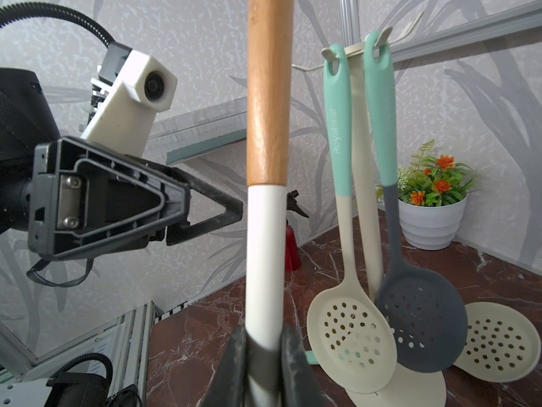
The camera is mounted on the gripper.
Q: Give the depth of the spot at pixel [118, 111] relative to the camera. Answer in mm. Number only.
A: 168
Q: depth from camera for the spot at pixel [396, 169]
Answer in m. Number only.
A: 0.204
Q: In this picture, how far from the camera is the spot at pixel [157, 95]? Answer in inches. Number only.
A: 7.1
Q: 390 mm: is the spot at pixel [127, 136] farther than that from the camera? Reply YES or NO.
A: NO.
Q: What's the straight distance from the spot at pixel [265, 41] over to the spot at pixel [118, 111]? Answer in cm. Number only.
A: 13.9
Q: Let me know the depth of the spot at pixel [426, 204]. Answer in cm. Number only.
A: 48.6
